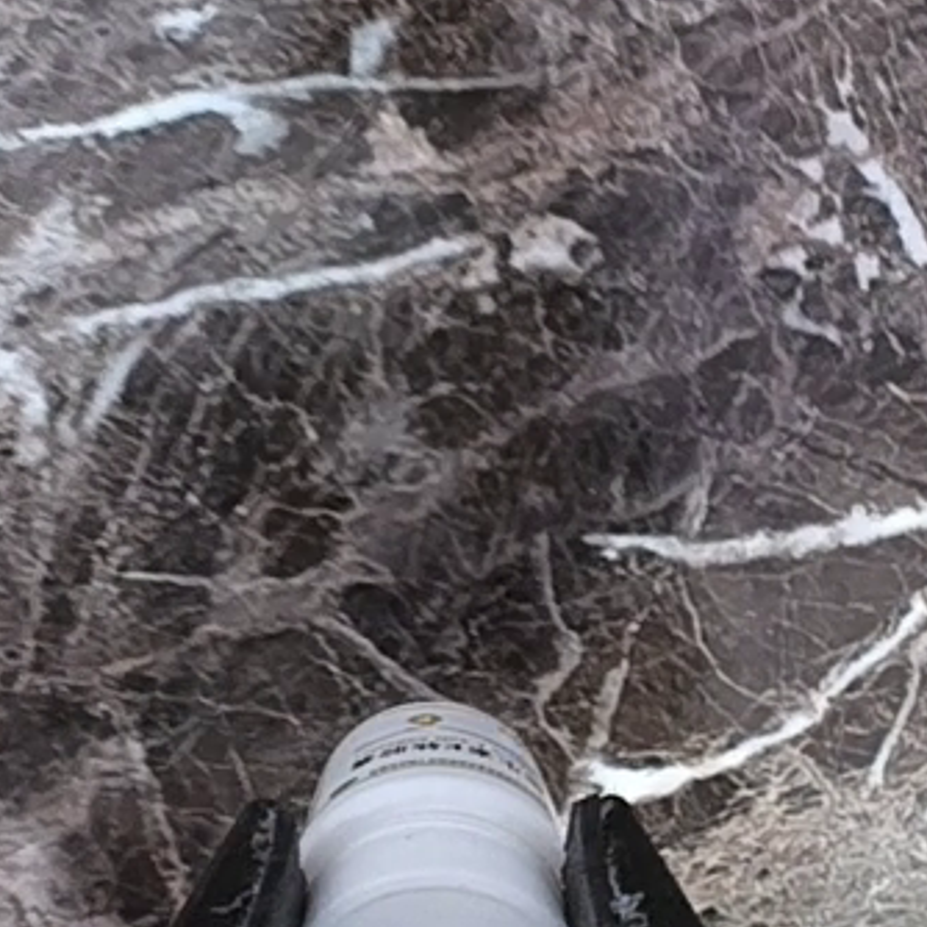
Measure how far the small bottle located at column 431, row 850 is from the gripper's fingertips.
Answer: about 1.2 cm
